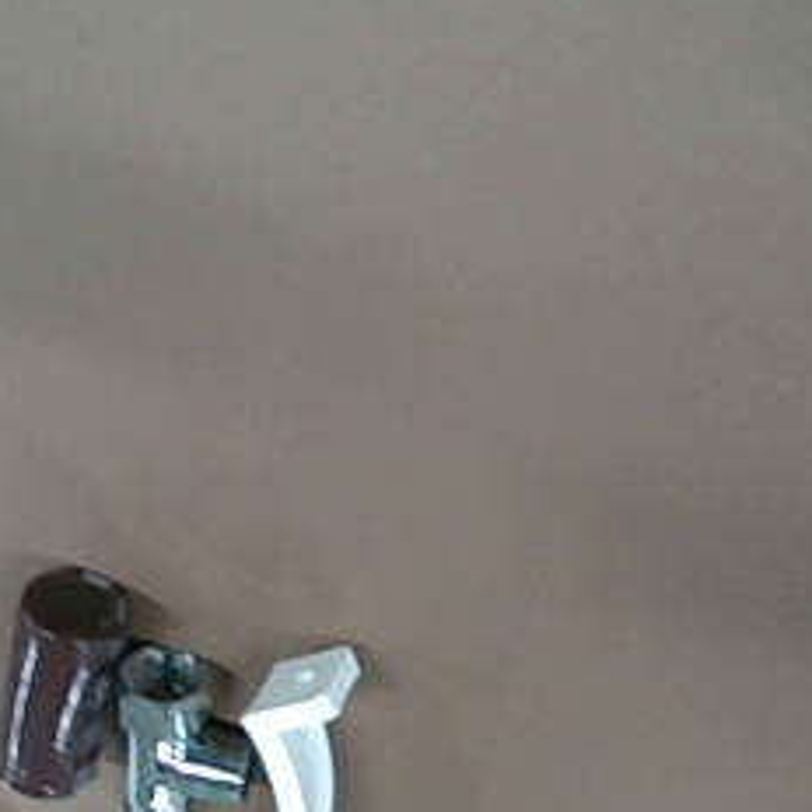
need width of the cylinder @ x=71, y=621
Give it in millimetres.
28 mm
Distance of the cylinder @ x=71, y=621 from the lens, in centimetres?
34.8 cm
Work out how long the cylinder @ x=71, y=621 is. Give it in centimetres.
6.5 cm
